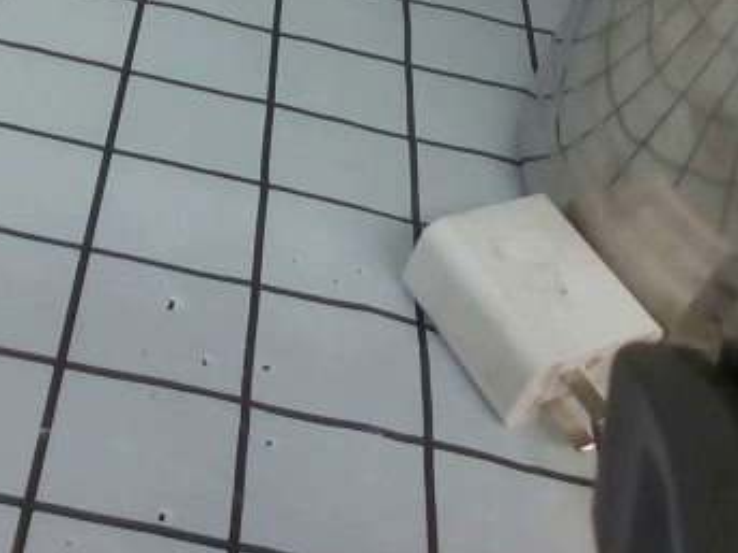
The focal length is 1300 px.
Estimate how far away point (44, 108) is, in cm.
40.5
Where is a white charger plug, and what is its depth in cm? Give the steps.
Pixel: (534, 315)
Endpoints: (470, 371), (601, 259)
Span in pixels = sqrt((601 - 470)^2 + (371 - 259)^2) = 172 px
Real span: about 5.0 cm
Distance = focal length * real span / span in pixels = 1300 * 5.0 / 172 = 37.8 cm
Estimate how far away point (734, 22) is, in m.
0.332
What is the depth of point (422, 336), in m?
0.369
